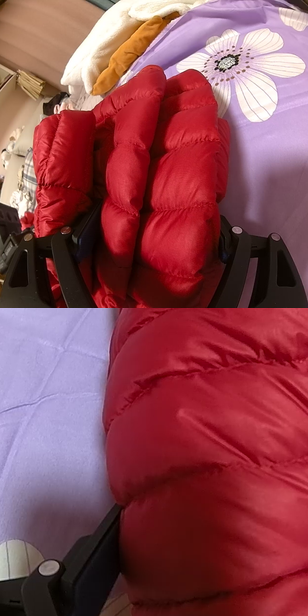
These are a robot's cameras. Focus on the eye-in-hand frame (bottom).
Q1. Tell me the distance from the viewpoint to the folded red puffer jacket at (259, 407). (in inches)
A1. ~3.1 inches

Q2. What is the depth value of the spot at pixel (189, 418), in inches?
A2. ~3.2 inches

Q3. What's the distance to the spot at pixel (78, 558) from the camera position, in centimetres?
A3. ~8.9 centimetres

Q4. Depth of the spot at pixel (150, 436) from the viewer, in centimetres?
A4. ~9.0 centimetres

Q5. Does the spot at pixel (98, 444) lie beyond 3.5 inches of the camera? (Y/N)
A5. Y

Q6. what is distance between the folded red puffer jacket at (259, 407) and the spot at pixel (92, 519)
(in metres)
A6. ~0.120 metres

